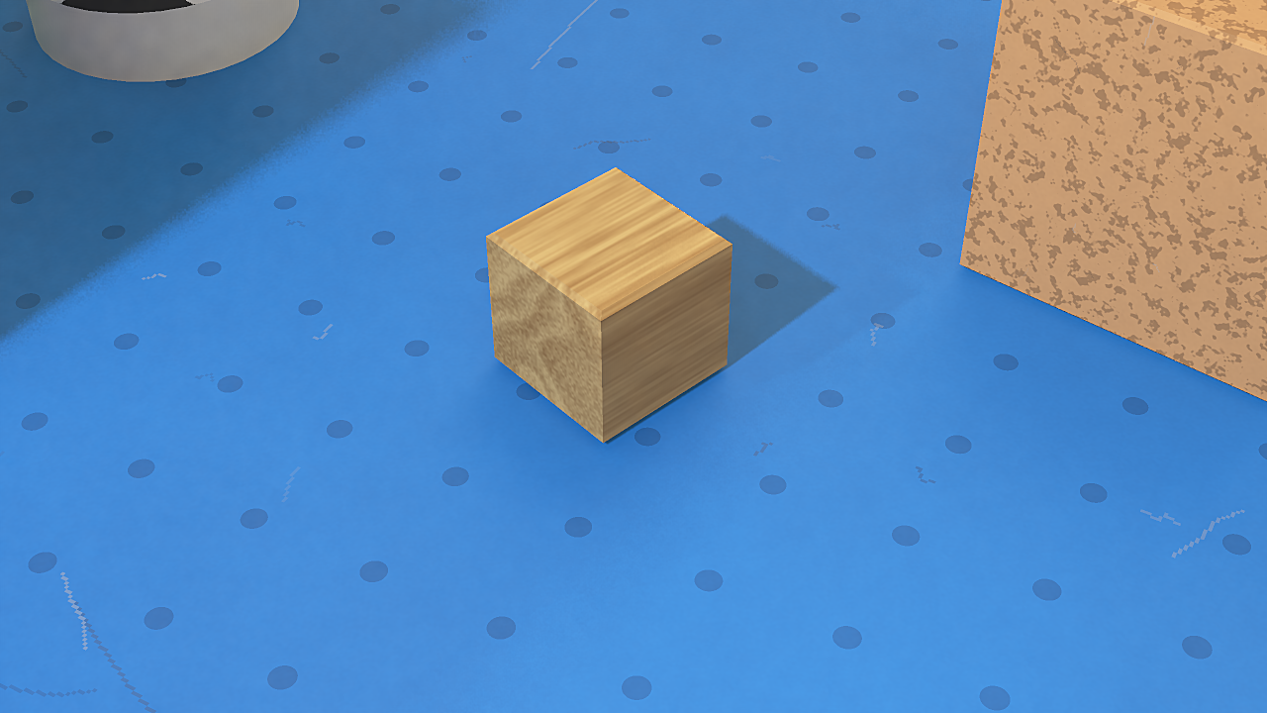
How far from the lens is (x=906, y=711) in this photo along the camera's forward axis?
22.4cm

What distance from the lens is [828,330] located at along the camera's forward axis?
0.279 meters

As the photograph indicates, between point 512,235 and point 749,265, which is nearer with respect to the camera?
point 512,235

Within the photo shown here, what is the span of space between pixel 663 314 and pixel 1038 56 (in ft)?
0.222

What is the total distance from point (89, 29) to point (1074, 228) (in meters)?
0.183

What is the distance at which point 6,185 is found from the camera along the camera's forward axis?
1.010 feet

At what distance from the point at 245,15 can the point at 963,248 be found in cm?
14.4

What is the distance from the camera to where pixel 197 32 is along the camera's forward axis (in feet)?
1.077

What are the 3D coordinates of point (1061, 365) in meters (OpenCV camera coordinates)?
(0.067, 0.001, 0.273)

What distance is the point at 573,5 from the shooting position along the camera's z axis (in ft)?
1.158

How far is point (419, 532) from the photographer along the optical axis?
247 millimetres

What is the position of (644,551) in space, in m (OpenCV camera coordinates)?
(0.002, 0.027, 0.244)

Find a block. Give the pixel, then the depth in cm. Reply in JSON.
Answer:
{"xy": [610, 301], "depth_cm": 24.5}

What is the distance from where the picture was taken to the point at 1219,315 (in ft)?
0.861

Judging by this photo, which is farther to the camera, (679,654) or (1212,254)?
(1212,254)

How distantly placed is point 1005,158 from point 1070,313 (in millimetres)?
28

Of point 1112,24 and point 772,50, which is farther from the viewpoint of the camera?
point 772,50

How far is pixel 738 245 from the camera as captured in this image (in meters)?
0.295
